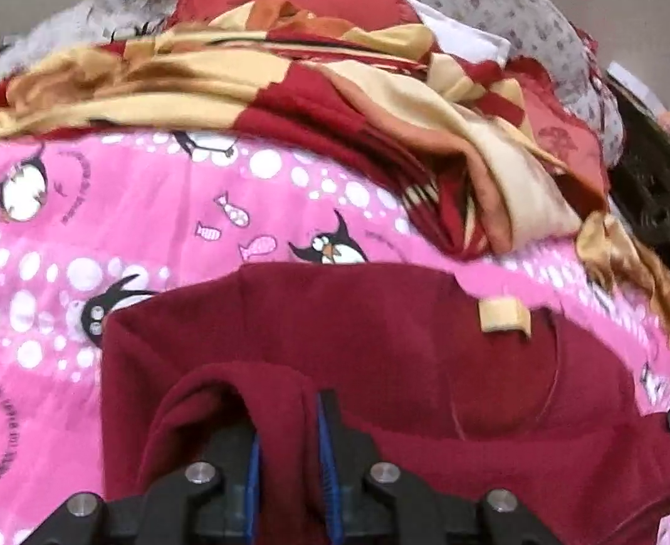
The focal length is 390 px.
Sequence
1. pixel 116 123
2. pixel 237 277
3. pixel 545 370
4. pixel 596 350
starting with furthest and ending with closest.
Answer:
pixel 596 350 → pixel 545 370 → pixel 116 123 → pixel 237 277

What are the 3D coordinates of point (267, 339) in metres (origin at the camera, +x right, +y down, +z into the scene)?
(-0.029, 0.029, 0.160)

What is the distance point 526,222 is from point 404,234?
0.103 m

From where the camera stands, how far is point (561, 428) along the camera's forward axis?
0.203 meters

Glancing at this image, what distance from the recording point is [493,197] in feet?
0.817

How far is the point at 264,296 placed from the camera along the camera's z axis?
6.42 inches

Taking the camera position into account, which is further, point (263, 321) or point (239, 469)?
point (263, 321)

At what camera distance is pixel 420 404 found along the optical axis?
0.592ft

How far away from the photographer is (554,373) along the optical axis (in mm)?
215

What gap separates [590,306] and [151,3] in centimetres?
82.5

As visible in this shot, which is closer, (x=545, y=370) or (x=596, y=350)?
(x=545, y=370)

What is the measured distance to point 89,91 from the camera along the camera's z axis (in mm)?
251

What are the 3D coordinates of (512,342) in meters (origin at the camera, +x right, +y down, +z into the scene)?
(0.109, 0.040, 0.213)

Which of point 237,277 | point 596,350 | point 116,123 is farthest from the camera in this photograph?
point 596,350

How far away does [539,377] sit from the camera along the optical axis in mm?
211

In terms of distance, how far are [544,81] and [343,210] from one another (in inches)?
32.37

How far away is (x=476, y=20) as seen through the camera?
2.121 feet

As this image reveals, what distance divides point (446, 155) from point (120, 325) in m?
0.229

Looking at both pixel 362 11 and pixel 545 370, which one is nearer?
pixel 545 370

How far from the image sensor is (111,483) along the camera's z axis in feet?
0.364

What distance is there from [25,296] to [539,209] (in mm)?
347

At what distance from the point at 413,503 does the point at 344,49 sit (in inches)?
15.46

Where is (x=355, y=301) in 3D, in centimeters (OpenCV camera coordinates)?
(1.0, 1.4, 18.3)
